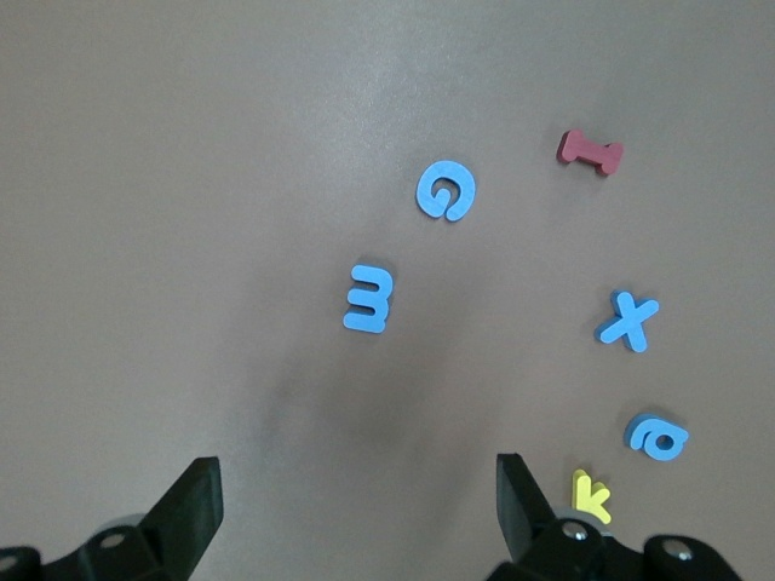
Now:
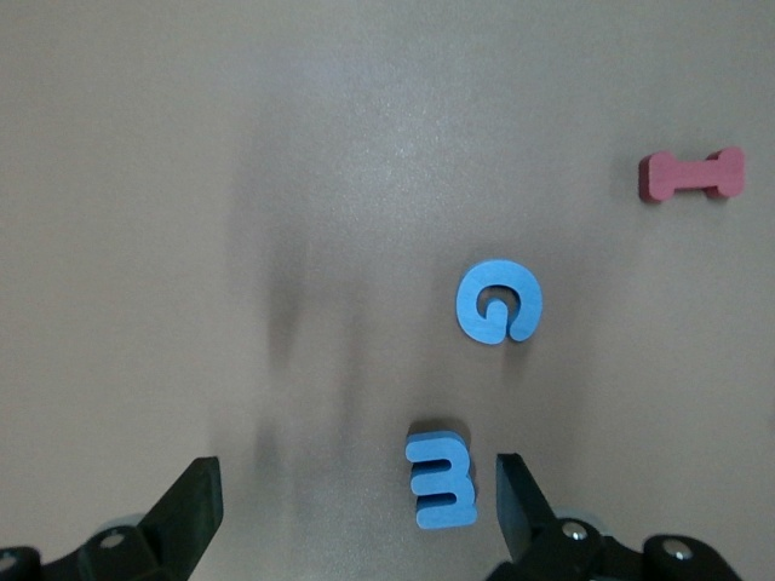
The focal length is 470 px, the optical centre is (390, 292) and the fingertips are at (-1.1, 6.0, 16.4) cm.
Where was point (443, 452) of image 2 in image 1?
[377, 279]
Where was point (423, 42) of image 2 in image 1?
out of view
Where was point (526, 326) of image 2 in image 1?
[458, 211]
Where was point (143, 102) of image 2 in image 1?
out of view
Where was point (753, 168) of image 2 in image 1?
[627, 163]
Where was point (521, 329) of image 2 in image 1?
[454, 213]
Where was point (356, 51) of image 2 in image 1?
out of view
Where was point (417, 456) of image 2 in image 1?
[359, 276]
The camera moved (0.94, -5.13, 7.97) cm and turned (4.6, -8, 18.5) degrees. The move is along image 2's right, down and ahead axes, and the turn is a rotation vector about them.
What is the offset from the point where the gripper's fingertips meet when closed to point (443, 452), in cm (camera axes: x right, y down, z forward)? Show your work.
Same point in image 1: (377, 279)
Lens distortion: small
Corrected for the turn = (377, 279) rotated by (-4.6, 8, -18.5) degrees = (444, 310)
Disparity in y = 310 - 452 = -142 px
Pixels from centre = 310 - 292 = 18 px
Depth = (focal length * move down - pixels from centre * move ahead) / disparity = (470 * (-5.13) - 18 * 7.97) / (-142) = (-2411.1 - 143.46) / (-142) = -2554.56 / (-142) = 18.0 cm
Right of the camera = (x - centre x) * depth / focal length = (443 - 390) * 18.0 / 470 = 2.0 cm
Down from the camera = (y - centre y) * depth / focal length = (452 - 292) * 18.0 / 470 = 6.1 cm
Offset = (right, down, depth) - fingertips = (2.0, 6.1, 18.0) - (-1.1, 6.0, 16.4) = (3.1, 0.1, 1.6) cm
Between the fingers? no
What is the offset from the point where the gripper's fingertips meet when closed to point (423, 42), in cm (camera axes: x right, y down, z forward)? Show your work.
Same point in image 1: out of view, so can't triangulate
Estimated depth ~ 17.1 cm
Right of the camera = (x - centre x) * depth / focal length = (423 - 390) * 17.1 / 470 = 1.2 cm
Down from the camera = (y - centre y) * depth / focal length = (42 - 292) * 17.1 / 470 = -9.1 cm
Offset = (right, down, depth) - fingertips = (1.2, -9.1, 17.1) - (-1.1, 6.0, 16.4) = (2.3, -15.1, 0.7) cm
Between the fingers? no
